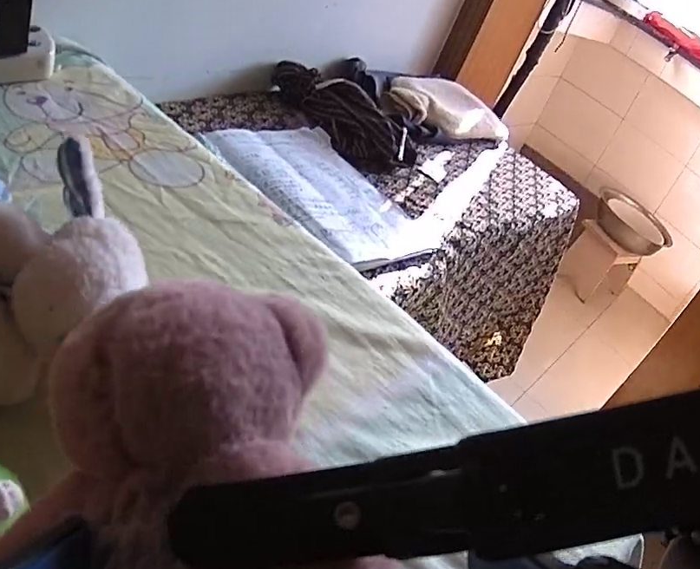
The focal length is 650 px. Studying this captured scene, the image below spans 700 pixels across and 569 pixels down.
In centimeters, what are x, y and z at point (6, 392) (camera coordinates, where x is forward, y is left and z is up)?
(29.8, 17.8, -5.3)

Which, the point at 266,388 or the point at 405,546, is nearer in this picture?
the point at 405,546

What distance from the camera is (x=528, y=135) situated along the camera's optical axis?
2691 millimetres

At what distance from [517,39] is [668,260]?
4.523 feet

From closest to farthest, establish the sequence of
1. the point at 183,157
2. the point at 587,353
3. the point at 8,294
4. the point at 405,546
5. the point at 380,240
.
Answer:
the point at 405,546
the point at 8,294
the point at 183,157
the point at 380,240
the point at 587,353

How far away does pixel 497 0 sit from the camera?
1.33m

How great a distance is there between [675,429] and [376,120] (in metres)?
0.94

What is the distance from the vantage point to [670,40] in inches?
80.77

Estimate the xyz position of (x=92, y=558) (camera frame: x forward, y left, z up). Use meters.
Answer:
(0.121, 0.055, -0.058)

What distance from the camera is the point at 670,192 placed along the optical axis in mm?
2387

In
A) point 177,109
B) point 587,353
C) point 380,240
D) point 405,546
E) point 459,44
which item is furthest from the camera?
point 587,353

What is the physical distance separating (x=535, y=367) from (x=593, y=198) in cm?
94.4

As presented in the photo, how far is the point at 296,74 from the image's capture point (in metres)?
1.03

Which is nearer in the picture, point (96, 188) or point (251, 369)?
point (251, 369)

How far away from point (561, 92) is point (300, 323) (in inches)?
105.38

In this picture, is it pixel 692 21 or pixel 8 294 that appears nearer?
pixel 8 294

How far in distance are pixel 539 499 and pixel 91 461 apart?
10.0 centimetres

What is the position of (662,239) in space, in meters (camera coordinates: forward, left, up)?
(2.252, -1.187, 0.197)

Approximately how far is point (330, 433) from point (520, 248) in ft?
2.63

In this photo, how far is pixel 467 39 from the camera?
138.2cm

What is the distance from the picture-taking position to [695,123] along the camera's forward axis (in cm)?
222.7

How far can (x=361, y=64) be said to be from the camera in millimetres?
1193

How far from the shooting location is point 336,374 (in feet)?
1.40
